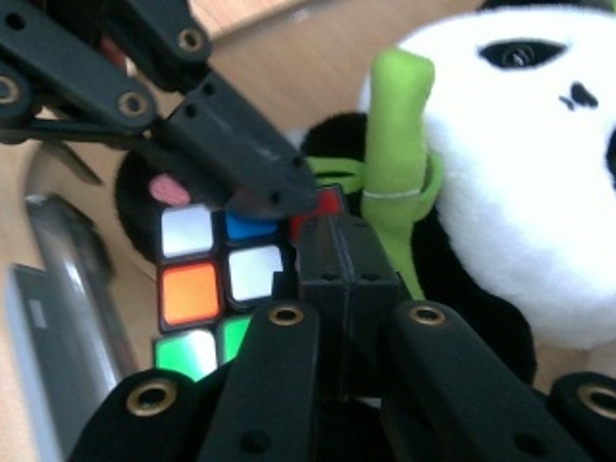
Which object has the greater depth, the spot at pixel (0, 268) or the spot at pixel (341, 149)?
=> spot at pixel (0, 268)
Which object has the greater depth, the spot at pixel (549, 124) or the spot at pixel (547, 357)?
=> spot at pixel (547, 357)
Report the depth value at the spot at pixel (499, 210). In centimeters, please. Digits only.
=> 12.5
